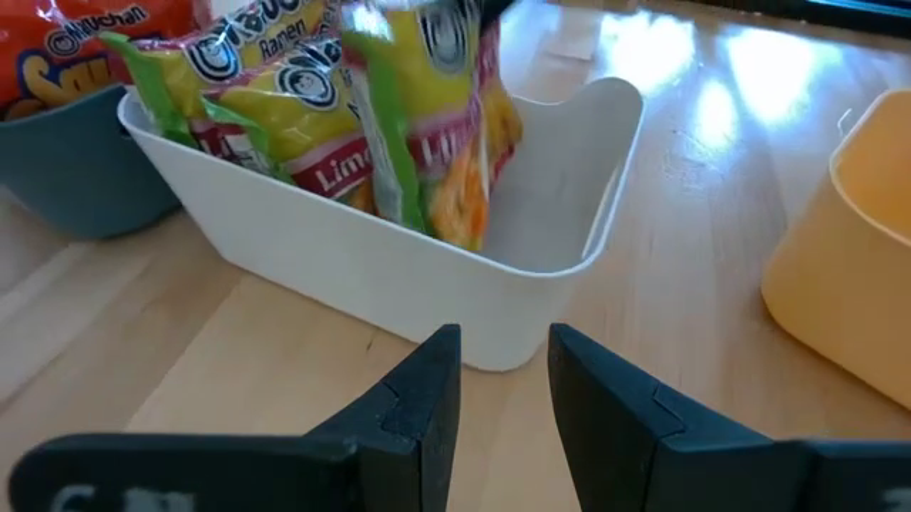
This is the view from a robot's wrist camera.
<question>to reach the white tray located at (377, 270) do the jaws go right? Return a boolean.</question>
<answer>false</answer>
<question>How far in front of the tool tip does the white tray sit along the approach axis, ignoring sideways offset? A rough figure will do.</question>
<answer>0.07 metres</answer>
